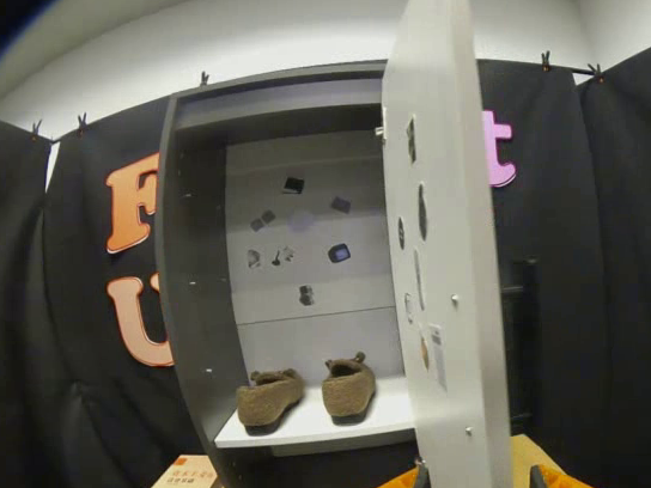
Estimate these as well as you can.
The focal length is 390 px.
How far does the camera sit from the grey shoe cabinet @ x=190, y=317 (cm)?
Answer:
60.8
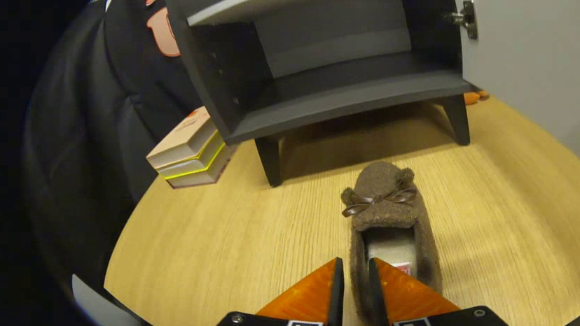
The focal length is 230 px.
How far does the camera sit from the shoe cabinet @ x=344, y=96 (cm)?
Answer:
28.4
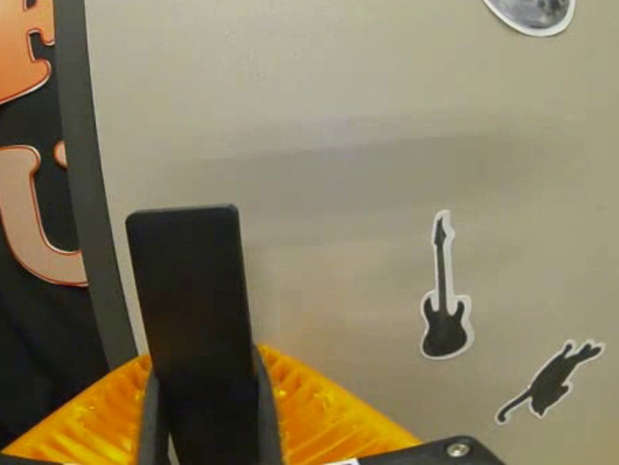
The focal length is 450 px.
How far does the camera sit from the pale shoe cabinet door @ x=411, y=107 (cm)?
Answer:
13.3
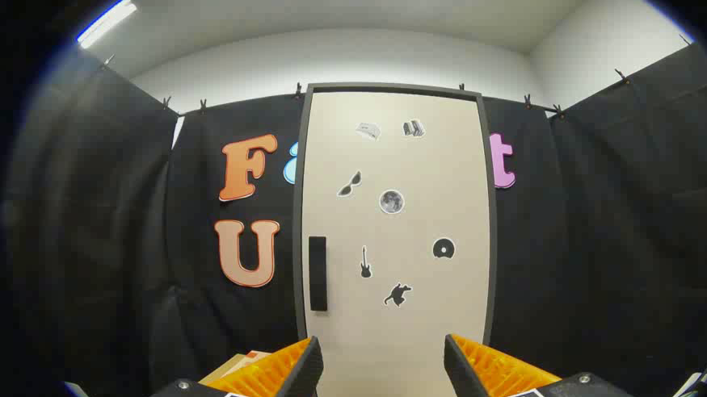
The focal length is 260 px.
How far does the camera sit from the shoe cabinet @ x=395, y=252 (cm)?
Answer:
42.1
